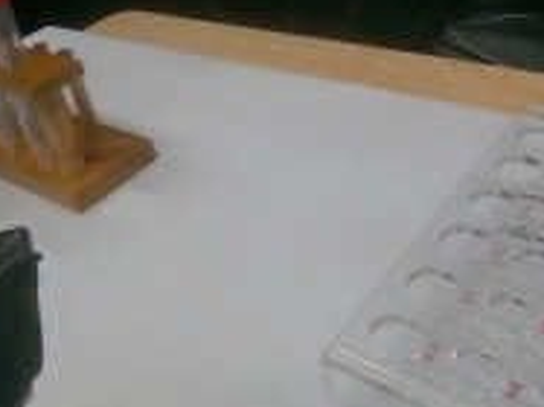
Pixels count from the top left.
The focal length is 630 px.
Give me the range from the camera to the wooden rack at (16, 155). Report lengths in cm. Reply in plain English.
The camera sees the wooden rack at (16, 155) at a depth of 41.9 centimetres.

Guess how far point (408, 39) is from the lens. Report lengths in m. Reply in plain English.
Along the camera's viewing axis, point (408, 39) is 1.725 metres out.

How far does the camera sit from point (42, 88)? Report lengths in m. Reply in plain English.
Point (42, 88) is at a depth of 0.338 metres.

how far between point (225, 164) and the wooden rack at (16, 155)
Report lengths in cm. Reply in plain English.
Measured in 3D, the distance from point (225, 164) to the wooden rack at (16, 155) is 14.1 centimetres.

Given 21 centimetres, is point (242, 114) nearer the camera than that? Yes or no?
no

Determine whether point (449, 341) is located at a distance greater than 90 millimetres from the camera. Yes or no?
yes

